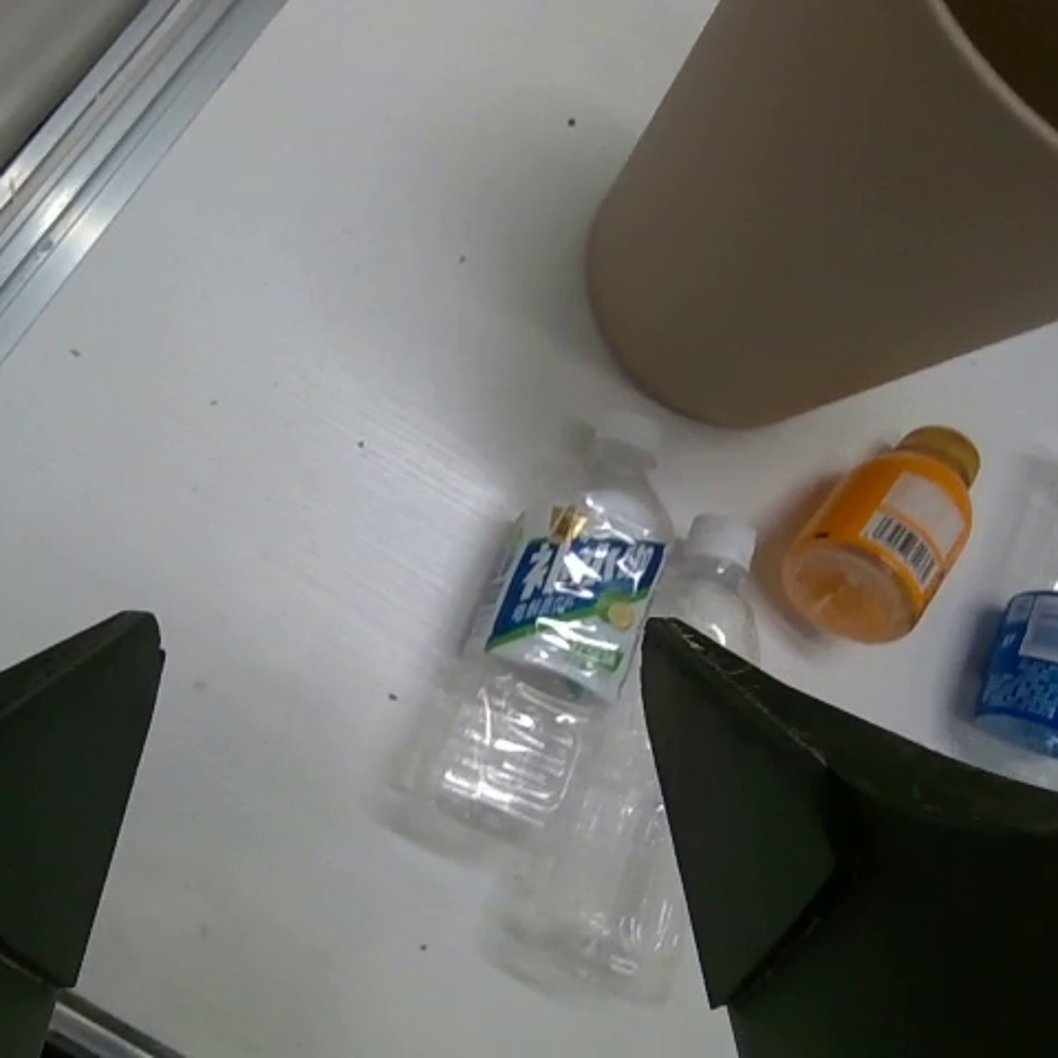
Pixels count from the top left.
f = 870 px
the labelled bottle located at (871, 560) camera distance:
0.38 metres.
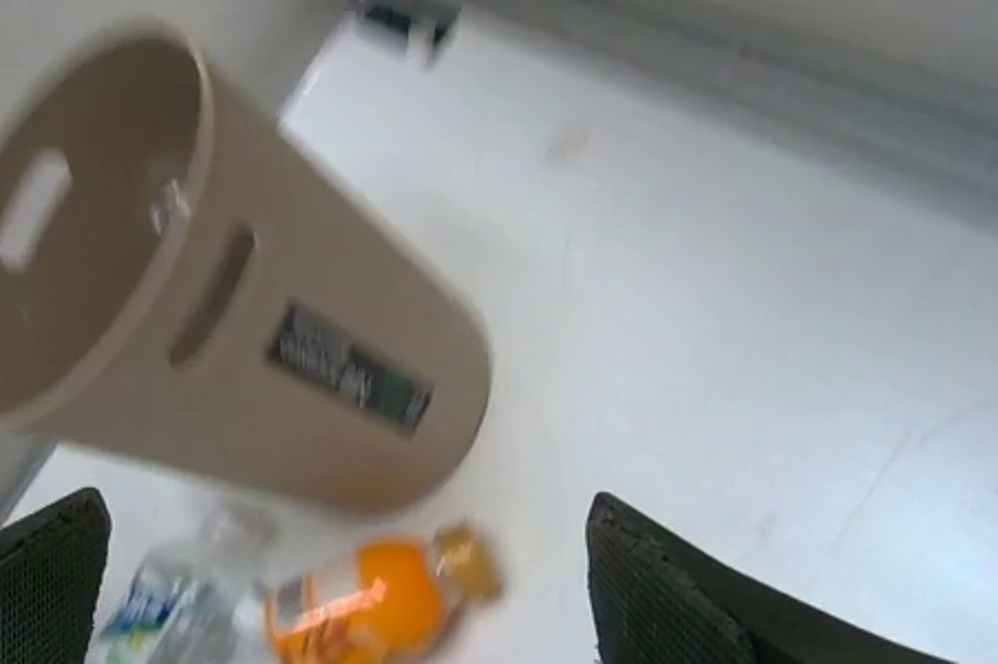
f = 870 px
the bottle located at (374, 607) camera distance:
0.44 metres.
